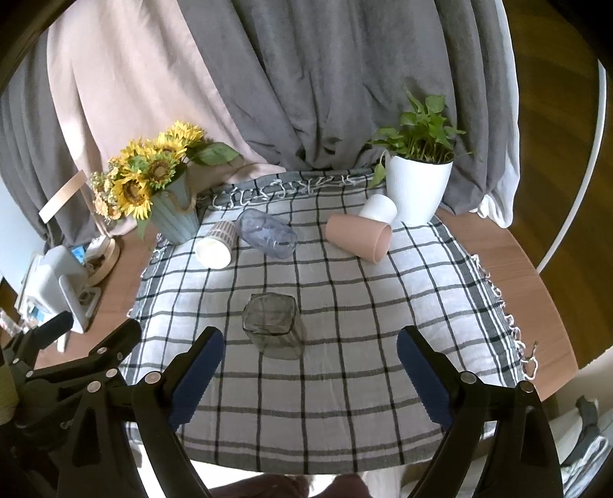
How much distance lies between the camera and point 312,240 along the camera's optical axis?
1.523ft

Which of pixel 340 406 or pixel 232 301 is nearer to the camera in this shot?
pixel 340 406

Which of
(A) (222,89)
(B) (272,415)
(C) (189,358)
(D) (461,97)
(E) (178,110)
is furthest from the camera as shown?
(A) (222,89)

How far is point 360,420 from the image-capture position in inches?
9.46

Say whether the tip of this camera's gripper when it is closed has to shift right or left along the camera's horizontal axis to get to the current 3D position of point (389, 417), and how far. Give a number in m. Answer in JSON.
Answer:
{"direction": "right", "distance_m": 0.098}

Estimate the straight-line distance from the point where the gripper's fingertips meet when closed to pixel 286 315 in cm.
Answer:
13.9

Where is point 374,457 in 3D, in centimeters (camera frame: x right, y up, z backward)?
(7.8, -23.3, -20.2)

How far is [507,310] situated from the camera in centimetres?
30.0

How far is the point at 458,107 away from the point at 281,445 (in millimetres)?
660

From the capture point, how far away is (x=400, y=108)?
0.429 meters

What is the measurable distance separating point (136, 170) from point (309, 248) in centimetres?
36.0

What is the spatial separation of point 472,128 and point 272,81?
0.423 m

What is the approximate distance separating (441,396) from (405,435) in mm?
235

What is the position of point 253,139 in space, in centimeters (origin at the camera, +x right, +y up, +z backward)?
(-14.9, 33.0, -55.7)

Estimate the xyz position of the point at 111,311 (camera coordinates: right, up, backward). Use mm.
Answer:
(-465, -114, -398)

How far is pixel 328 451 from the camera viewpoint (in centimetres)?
21.7

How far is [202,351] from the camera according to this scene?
0.089 meters

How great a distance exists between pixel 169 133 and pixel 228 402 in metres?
0.504

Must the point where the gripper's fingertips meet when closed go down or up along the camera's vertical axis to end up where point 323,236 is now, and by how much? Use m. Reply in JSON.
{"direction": "up", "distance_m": 0.088}

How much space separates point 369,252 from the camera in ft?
1.213

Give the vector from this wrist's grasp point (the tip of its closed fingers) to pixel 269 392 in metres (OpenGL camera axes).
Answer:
(-0.055, -0.136, -0.150)

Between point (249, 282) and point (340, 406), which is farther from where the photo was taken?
point (249, 282)

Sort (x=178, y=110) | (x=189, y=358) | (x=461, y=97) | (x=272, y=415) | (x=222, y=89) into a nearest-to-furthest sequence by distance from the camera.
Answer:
(x=189, y=358) → (x=272, y=415) → (x=461, y=97) → (x=178, y=110) → (x=222, y=89)

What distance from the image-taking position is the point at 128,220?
2.005 ft

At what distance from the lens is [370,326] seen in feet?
1.078

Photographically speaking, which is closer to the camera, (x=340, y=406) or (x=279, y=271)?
(x=340, y=406)

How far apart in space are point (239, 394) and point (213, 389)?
1.68 inches
